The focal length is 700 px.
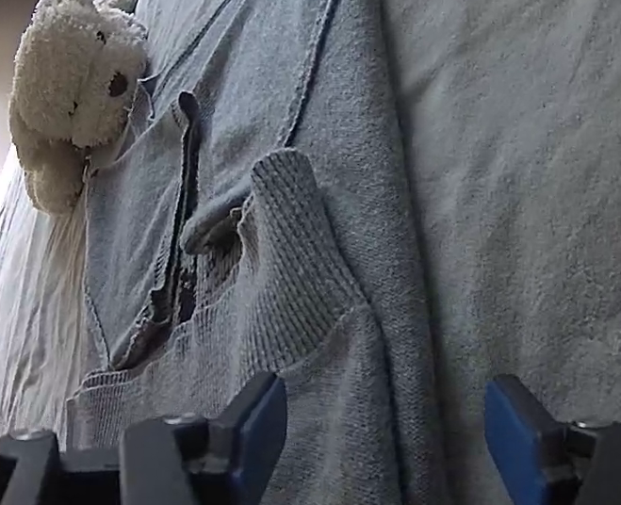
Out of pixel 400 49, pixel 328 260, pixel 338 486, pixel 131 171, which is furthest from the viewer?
pixel 131 171

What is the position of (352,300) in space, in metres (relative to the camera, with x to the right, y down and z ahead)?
(0.011, 0.013, 0.192)

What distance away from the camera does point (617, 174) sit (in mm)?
140

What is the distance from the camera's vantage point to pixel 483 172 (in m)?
0.179

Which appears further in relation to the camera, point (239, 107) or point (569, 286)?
point (239, 107)

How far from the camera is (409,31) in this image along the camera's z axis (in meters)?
0.233

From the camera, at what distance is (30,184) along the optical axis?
70.7 centimetres

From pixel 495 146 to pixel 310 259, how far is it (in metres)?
0.064

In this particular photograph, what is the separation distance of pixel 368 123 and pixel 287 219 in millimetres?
39

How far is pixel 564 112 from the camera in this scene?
0.160 metres

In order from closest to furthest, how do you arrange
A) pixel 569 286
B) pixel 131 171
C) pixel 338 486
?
pixel 569 286 → pixel 338 486 → pixel 131 171

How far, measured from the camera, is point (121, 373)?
361mm

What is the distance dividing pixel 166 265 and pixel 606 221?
24.7cm

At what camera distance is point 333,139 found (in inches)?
9.12

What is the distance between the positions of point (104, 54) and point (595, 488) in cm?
56.4

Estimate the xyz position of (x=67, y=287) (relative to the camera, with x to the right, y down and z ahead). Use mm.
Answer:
(-209, 31, 578)

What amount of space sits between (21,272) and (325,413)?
2.621 feet

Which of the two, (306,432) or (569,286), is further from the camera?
(306,432)

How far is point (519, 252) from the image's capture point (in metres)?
0.160

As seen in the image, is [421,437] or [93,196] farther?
[93,196]

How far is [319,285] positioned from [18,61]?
1.556 ft

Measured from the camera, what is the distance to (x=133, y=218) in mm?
421

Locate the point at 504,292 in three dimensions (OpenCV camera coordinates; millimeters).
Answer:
(45, 10, 160)
